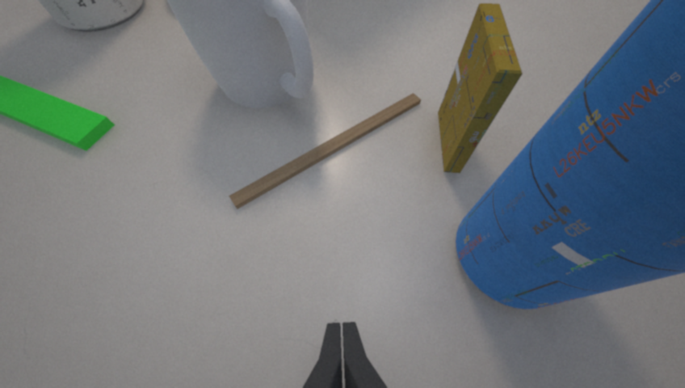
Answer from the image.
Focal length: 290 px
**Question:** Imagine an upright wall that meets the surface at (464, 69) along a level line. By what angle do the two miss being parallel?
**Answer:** 0°

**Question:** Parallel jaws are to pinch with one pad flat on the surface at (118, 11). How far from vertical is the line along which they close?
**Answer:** 90°

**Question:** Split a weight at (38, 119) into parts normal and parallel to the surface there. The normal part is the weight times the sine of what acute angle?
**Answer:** 90°

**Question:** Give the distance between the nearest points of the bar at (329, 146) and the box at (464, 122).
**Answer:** 14 mm

